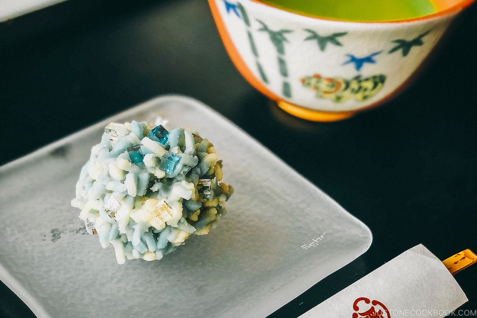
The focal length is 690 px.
Please tell me the depth of the surface at <266, 15> as seen from the camera.
Answer:
About 23 centimetres from the camera.
what's the real distance the white candy piece located at <148, 190> to the white paper wrapper located at <397, 291>
Answer:
Around 8 centimetres.
In this picture, how far from the camera is the white candy piece located at <148, 190>?
Answer:
22 centimetres from the camera.
depth of the white paper wrapper located at <397, 291>
Answer:
Somewhere near 22 centimetres.
Is the surface at <239, 130> in front of the surface at <314, 251>, as seen from the camera?
Answer:
No
What's the camera's distance to the surface at <389, 186>?
Answer:
26 centimetres from the camera.
how far the surface at <389, 186> from the surface at <266, 15>
Answer:
It's about 8 centimetres.
